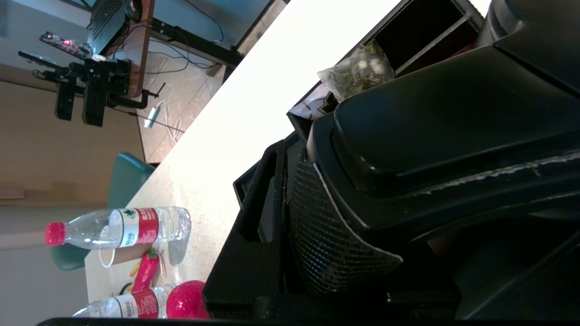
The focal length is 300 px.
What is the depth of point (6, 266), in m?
1.71
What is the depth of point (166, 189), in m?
0.63
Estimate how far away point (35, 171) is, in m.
2.09
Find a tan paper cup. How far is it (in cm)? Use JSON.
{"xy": [113, 256], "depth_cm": 56.4}
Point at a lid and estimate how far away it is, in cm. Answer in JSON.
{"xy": [55, 231], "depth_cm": 42.4}
